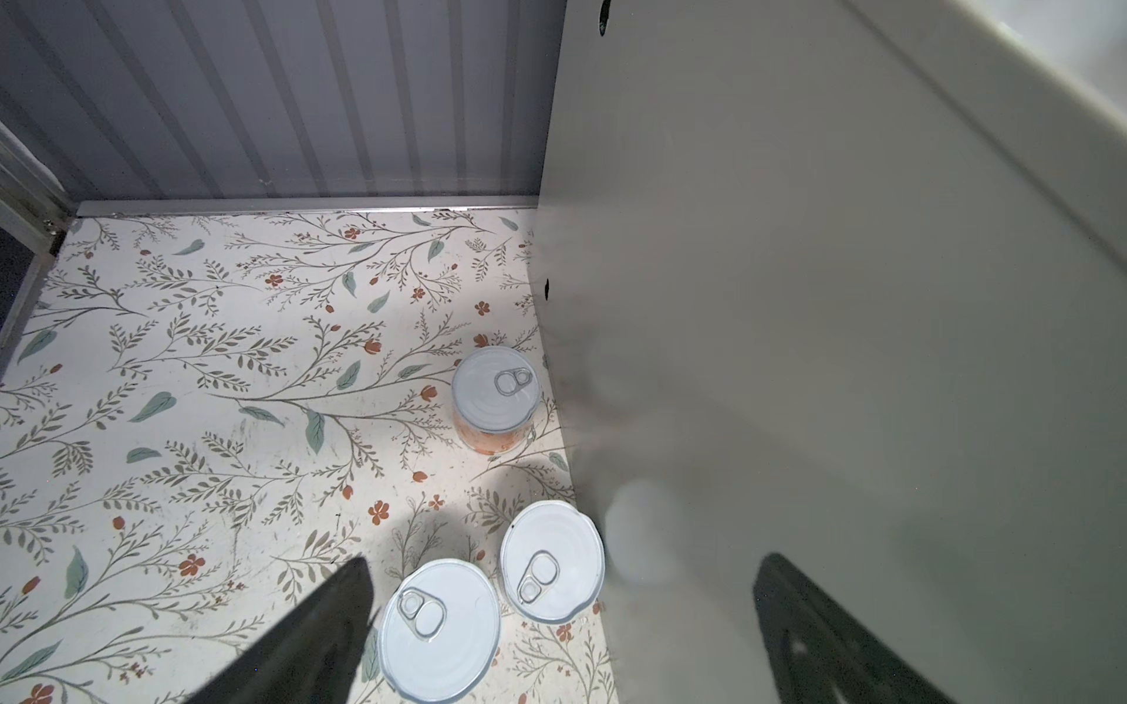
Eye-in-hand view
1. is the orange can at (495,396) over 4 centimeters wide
yes
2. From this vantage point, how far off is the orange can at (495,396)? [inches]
13.0 inches
